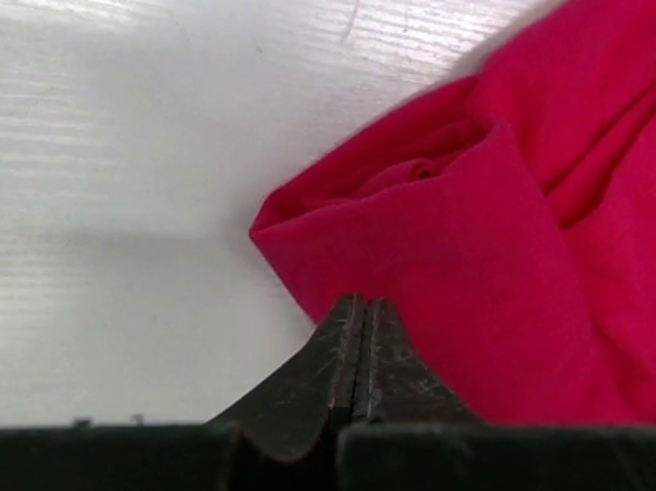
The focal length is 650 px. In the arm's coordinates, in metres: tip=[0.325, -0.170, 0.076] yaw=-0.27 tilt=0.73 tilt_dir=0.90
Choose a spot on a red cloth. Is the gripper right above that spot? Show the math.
Red cloth: pixel (609, 228)
Spot straight below the gripper: (322, 261)
Error right in the picture ≈ 0.106 m
Error up in the picture ≈ 0.000 m
Picture right, in the arm's axes = (cos(yaw), sin(yaw)) = (cos(-0.27), sin(-0.27)) = (0.964, -0.267)
Picture up, in the arm's axes = (-sin(yaw), cos(yaw)) = (0.267, 0.964)
Move = error right · picture right + error up · picture up = 0.106 · (0.964, -0.267) + 0.000 · (0.267, 0.964) = (0.102, -0.028) m
Goal = tip + move = (0.325, -0.170) + (0.102, -0.028) = (0.427, -0.198) m
Length of the move = √(0.102² + (-0.028)²) = 0.106 m
Lined up (within 0.02 m)? 0.106 ≥ 0.02, so no
